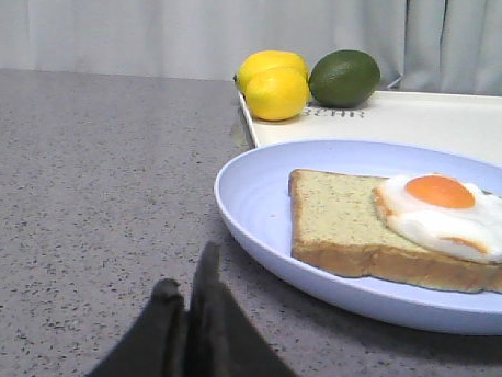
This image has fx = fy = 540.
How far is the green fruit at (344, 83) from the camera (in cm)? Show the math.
Real span: about 6.4 cm
Edges: (344, 50), (344, 107)
Apparent span = 107 - 50 = 57 px
Depth = focal length * real span / apparent span = 540 * 6.4 / 57 = 60.6 cm
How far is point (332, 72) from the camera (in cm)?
61.0
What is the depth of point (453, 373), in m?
0.232
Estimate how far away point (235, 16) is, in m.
0.739
